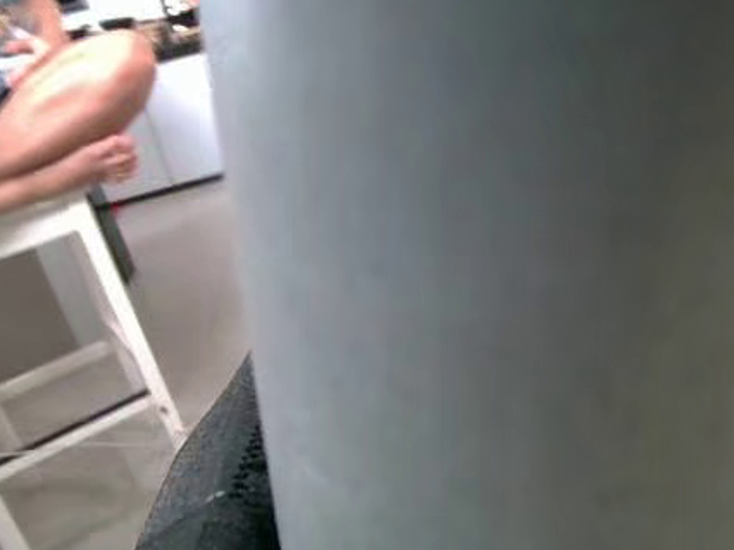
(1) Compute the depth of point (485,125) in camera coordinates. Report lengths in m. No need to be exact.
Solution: 0.04 metres.
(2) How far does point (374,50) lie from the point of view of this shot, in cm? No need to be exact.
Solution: 5 centimetres.
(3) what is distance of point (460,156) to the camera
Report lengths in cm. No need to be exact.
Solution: 5 centimetres.
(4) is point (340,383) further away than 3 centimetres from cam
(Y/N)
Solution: Y.
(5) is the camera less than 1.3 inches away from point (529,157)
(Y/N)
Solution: N.
